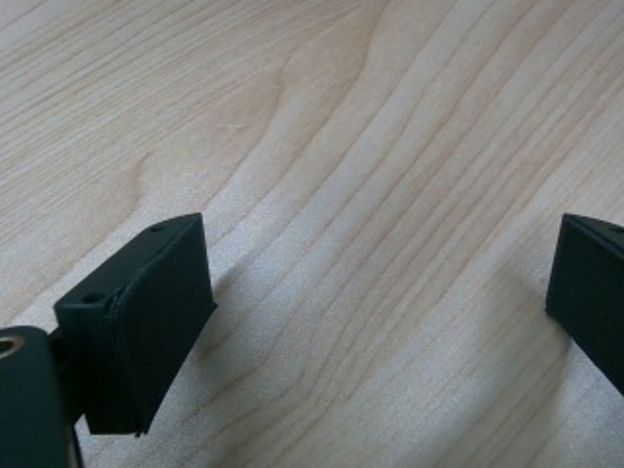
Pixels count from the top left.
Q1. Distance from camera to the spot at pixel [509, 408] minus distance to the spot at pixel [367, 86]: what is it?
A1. -4.3 cm

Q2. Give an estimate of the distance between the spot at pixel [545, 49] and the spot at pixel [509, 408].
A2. 11.5 cm

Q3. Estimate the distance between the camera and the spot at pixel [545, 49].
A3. 13.4 cm

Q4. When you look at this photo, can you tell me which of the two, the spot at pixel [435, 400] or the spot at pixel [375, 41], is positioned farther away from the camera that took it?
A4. the spot at pixel [375, 41]

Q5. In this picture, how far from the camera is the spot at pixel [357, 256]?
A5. 10.8 cm

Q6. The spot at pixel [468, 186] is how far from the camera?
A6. 11.4 cm

